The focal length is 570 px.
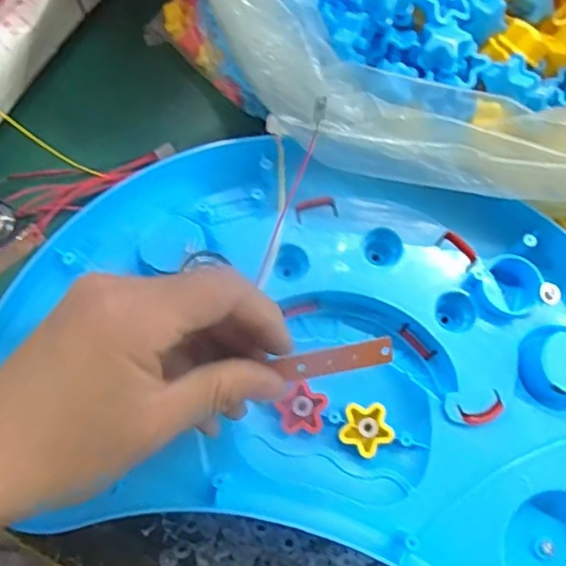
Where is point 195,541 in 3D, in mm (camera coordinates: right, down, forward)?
(-46, 134, 299)

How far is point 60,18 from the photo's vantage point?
341 mm

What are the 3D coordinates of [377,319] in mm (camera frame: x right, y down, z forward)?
(52, 20, 318)

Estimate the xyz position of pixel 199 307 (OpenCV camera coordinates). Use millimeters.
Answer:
(-30, 9, 207)

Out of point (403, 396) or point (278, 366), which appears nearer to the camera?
point (278, 366)

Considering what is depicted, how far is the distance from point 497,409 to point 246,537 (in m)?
0.142

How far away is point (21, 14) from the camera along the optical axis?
0.320 m

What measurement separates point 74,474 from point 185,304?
0.237 feet

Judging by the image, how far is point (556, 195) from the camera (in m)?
0.278

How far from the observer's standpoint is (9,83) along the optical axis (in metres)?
0.326

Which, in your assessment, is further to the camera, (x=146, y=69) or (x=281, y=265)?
(x=146, y=69)

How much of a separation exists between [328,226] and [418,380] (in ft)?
0.312

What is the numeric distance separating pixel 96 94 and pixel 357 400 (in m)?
0.255

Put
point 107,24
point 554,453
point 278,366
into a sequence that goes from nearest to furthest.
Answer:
point 278,366 < point 554,453 < point 107,24

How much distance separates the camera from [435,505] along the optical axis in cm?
27.7

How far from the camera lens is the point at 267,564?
292 mm

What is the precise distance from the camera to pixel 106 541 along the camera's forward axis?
0.992 ft

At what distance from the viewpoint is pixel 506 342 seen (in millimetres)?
296

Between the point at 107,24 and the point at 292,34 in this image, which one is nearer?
the point at 292,34

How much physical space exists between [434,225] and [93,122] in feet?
0.743

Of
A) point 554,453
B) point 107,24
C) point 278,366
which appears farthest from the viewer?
point 107,24

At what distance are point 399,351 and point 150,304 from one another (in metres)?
0.161

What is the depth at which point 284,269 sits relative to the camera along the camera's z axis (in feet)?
1.049
